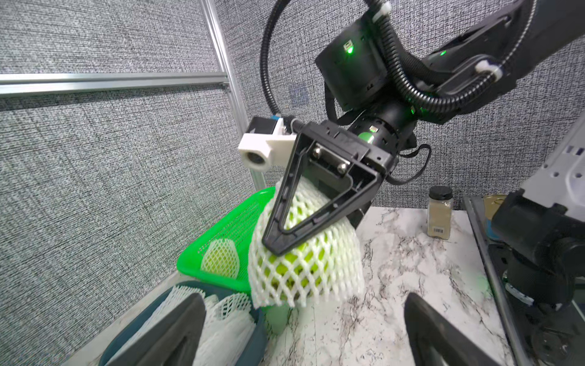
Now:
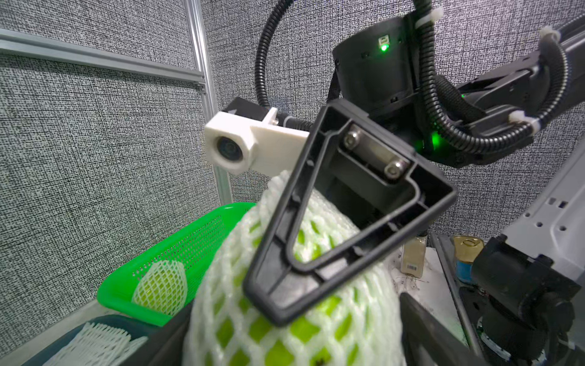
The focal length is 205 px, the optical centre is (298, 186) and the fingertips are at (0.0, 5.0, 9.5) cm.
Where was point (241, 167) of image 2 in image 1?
[266, 167]
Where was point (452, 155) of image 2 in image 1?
[435, 115]
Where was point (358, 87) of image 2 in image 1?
[341, 85]
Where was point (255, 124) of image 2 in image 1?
[268, 138]
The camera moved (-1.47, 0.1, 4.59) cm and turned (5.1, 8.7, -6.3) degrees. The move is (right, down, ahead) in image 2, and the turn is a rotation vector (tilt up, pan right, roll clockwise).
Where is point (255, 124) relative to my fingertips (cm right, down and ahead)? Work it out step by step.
Same point in image 1: (268, 138)
Lens distortion: small, but non-square pixels can throw off triangulation
Depth: about 13.4 cm
Right of the camera: about -2.9 cm
Down from the camera: about -3.8 cm
Offset = (right, down, depth) - fingertips = (-2.9, -3.8, 13.4) - (0.0, 5.0, 9.5) = (-2.9, -8.8, 3.9) cm
Would the fingertips close on that exact spot? no
